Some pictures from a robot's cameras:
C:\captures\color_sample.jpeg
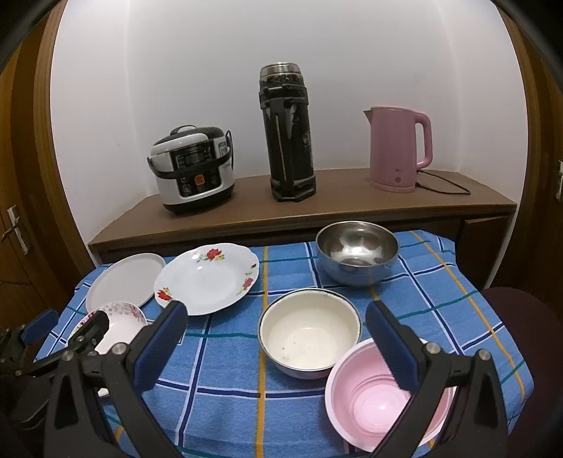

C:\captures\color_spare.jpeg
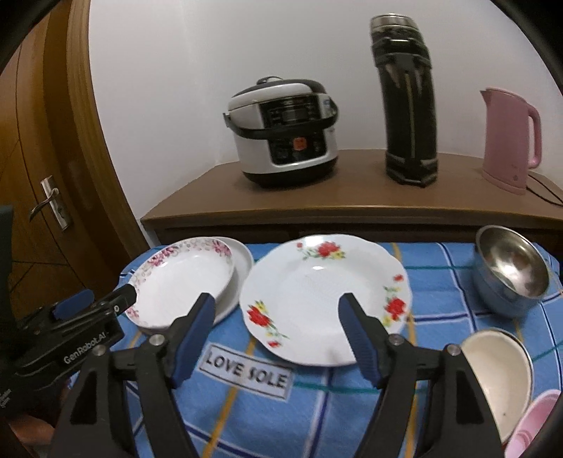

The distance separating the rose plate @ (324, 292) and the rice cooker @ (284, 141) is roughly 25.4 centimetres.
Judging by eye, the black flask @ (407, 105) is 23.9 centimetres from the camera.
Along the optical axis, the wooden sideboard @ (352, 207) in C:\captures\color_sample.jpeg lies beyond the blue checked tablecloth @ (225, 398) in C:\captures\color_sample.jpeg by 25.7 centimetres.
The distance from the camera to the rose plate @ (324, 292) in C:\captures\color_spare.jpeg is 23.6 centimetres.
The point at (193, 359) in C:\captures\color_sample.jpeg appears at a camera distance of 22.2 centimetres.
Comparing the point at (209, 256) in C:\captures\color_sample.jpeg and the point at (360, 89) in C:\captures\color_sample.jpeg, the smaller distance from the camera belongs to the point at (209, 256) in C:\captures\color_sample.jpeg.
